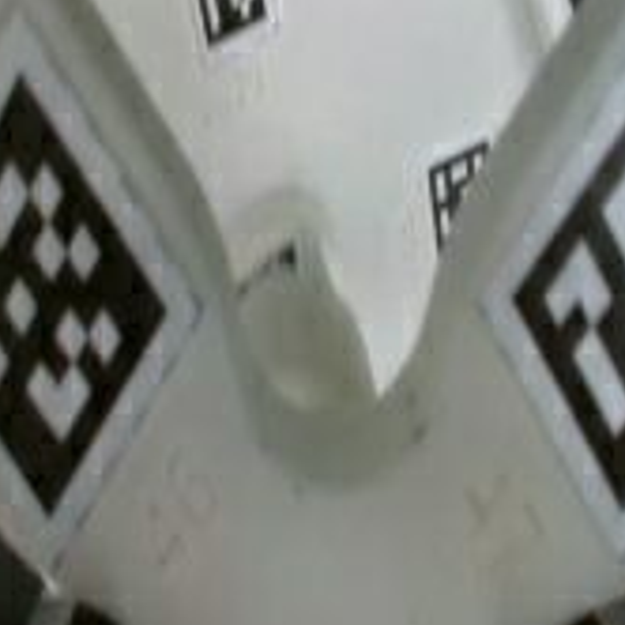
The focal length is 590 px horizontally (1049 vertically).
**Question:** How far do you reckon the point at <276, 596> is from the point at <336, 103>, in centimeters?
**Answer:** Around 13.7 cm.

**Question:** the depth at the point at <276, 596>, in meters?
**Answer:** Approximately 0.073 m.

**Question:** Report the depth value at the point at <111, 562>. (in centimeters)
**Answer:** Its depth is about 7.1 cm.

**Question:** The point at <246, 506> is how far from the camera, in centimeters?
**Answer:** It's roughly 7.0 cm from the lens.

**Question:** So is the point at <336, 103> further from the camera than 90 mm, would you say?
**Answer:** Yes.

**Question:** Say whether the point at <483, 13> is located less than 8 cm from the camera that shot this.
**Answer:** No.

